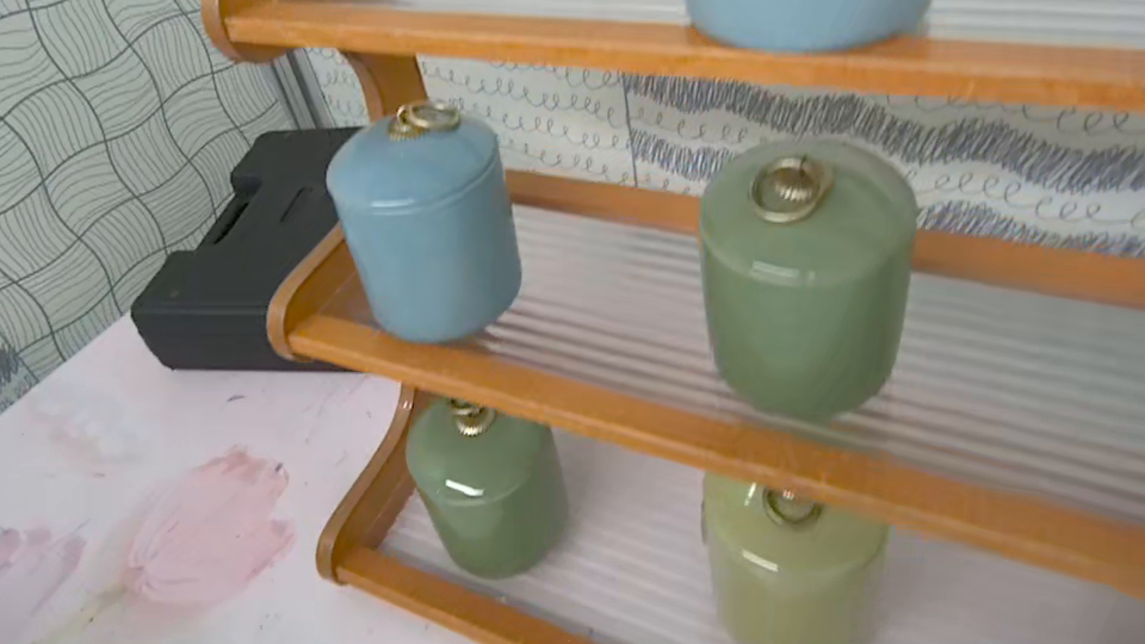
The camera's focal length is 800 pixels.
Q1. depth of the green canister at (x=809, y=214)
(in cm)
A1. approx. 26.7 cm

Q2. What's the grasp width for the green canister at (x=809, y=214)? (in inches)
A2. approx. 2.8 in

